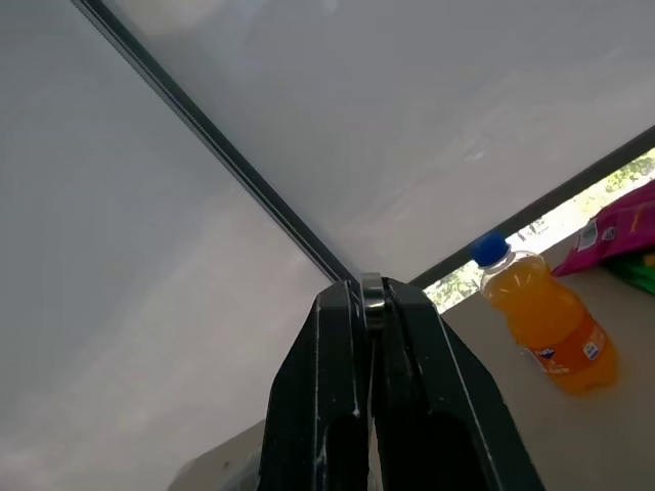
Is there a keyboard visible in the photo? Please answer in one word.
No

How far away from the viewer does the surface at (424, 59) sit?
Approximately 60.7 centimeters

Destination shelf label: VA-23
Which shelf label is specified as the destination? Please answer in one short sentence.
The specified destination shelf label is VA-23.

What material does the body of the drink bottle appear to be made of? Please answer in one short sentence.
The body of the bottle appears to be made of clear plastic.

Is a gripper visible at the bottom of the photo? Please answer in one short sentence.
Yes, a dark gripper is visible at the bottom of the photo.

